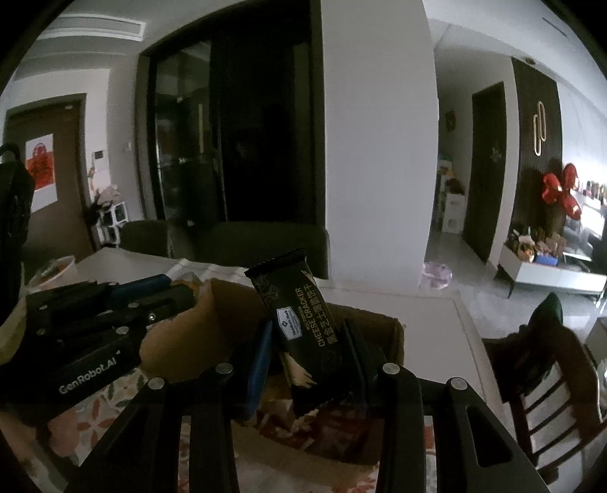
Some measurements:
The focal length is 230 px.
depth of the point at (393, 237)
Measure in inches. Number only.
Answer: 49.2
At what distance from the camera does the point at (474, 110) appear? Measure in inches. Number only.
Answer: 78.7
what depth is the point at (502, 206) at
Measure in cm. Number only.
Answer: 172.5
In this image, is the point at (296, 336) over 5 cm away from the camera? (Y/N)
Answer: Y
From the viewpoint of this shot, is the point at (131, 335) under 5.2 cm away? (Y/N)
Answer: N
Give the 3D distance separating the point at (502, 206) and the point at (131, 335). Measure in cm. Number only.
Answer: 271.4
